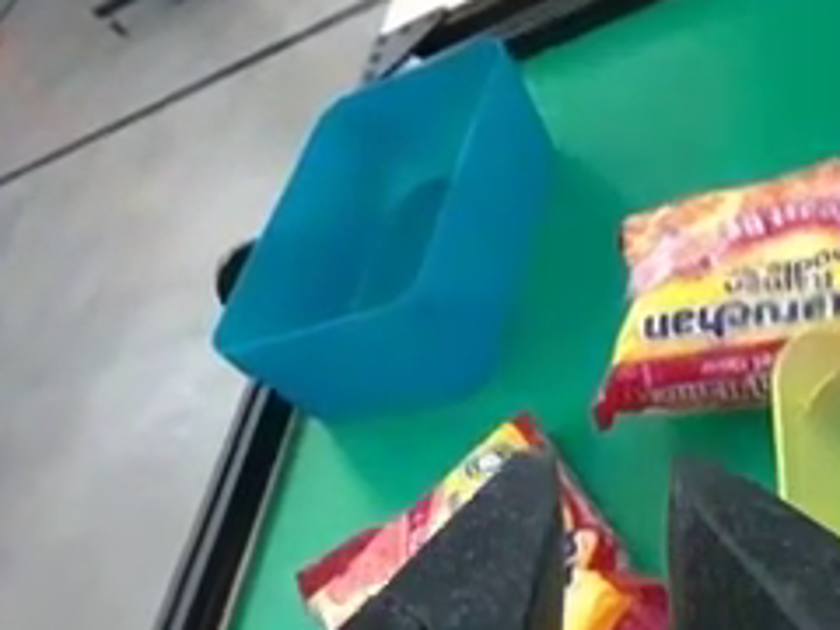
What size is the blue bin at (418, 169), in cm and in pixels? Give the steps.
Real size: about 19.9 cm
Edges: (320, 414), (503, 48)
Size in pixels = sqrt((503 - 320)^2 + (414 - 48)^2) = 409 px
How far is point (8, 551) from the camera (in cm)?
240.2
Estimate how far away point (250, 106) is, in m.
3.276
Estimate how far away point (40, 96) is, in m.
4.546
